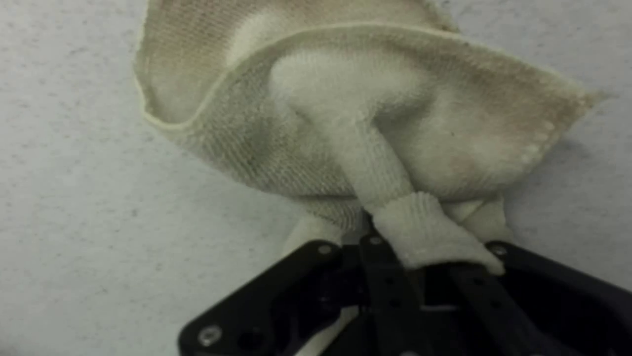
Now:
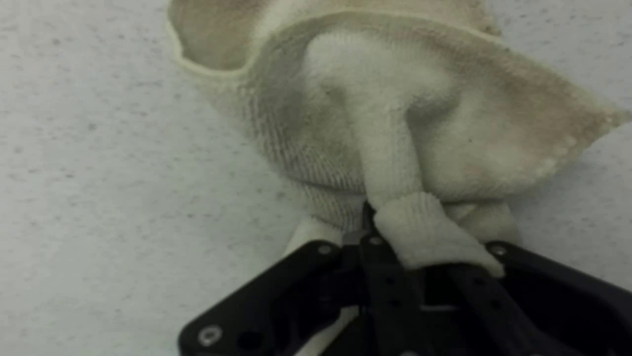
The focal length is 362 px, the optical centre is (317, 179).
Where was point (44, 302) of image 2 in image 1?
[177, 238]
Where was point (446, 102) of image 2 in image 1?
moved
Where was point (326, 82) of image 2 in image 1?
moved
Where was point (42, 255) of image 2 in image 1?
[182, 189]
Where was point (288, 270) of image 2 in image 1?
on the gripper
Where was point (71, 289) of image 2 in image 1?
[205, 225]
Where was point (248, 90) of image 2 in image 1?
moved
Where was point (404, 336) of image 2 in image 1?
on the gripper
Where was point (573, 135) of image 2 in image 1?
moved
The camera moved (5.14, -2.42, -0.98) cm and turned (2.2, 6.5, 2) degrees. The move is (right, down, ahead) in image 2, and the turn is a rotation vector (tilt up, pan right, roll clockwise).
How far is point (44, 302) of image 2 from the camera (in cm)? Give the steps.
In image 1: (177, 238)
Lens distortion: small
Corrected for the turn = (177, 238) rotated by (-2.2, -6.5, -2) degrees = (129, 262)
Parallax in x = 129 − 44 = 85 px
Pixels from centre = 129 − 317 = -188 px
Depth = (focal length × move right − pixels from centre × move ahead) / parallax = (362 × 5.14 − (-188) × (-0.98)) / 85 = (1860.68 − 184.24) / 85 = 1676.44 / 85 = 19.7 cm
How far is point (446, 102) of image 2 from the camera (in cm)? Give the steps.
In image 1: it moved, so can't triangulate
Depth ≈ 13.8 cm
